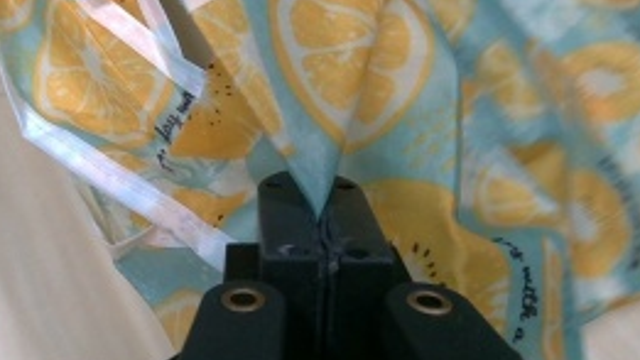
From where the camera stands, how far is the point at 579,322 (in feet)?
0.79

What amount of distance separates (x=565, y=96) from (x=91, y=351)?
0.26 metres

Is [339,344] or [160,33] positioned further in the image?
[160,33]

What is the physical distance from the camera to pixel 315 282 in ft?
0.26

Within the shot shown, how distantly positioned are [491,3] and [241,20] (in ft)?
0.77

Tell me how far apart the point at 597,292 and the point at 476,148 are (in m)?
0.08

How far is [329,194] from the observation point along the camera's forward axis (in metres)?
0.10

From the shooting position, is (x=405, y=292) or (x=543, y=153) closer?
(x=405, y=292)

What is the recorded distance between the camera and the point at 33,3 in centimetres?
14.4

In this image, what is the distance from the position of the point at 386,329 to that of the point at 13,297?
0.19m

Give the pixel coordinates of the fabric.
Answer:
(371,52)

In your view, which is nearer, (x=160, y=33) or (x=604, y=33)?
(x=160, y=33)

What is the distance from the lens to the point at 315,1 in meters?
0.12

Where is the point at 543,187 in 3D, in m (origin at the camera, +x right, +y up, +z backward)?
(0.100, -0.003, -0.255)

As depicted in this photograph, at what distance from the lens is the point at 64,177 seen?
228 millimetres

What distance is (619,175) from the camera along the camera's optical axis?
27.5cm

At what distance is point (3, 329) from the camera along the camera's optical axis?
19.5 cm

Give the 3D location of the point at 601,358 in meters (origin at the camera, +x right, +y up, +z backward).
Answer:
(0.115, -0.074, -0.236)
